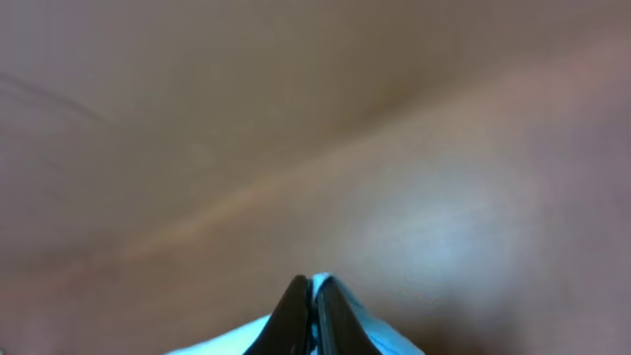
Query: Which one is closer to the lens, pixel <275, 207> or pixel <506, 101>, in this image?
Result: pixel <506, 101>
Query: What distance separates pixel <315, 187> from the camera? [centimeters] Leave out the unit.
Result: 47.2
Query: Range to pixel <159, 21>? [centimeters] Leave out the unit.
Result: 22.9
Query: How much farther away does pixel <204, 221> sit than pixel <489, 209>? [centimeters] Leave out the unit.
Result: 18.9
